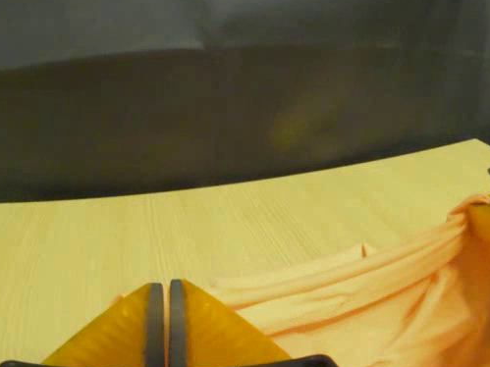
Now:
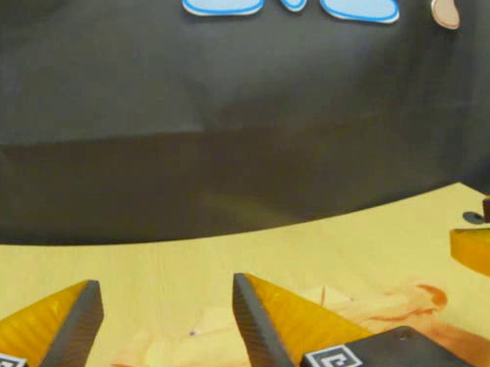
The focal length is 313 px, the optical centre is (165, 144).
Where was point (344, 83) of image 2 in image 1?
[358, 11]
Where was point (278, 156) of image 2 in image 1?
[291, 86]
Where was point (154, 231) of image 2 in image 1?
[145, 178]
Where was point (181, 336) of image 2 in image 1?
hidden
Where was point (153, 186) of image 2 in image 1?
[143, 122]
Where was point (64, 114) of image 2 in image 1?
[35, 37]
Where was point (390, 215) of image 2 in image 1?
[412, 163]
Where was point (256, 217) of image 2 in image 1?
[266, 160]
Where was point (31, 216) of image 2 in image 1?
out of view
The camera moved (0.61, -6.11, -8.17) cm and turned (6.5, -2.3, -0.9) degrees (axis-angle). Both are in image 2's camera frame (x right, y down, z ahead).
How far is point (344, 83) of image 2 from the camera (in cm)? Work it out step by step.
Same point in image 1: (358, 11)
Lens distortion: too large to triangulate
Depth by eye ≈ 45.0 cm
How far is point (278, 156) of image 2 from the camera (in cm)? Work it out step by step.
Same point in image 1: (291, 86)
Lens distortion: too large to triangulate
Depth by eye ≈ 46.6 cm
